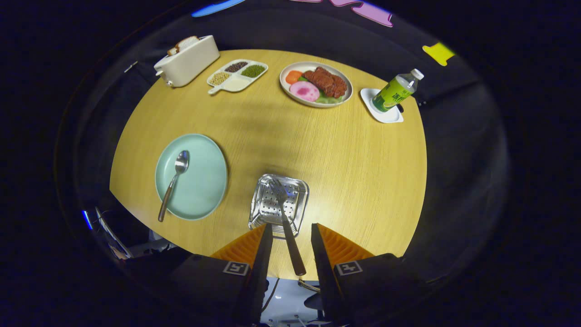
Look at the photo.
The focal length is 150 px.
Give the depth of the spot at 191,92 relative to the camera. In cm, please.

32.1

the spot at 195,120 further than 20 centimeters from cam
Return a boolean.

true

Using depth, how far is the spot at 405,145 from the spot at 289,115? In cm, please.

34.0

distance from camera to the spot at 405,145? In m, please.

0.338

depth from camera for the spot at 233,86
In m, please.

0.319

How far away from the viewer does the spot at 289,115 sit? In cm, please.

32.8

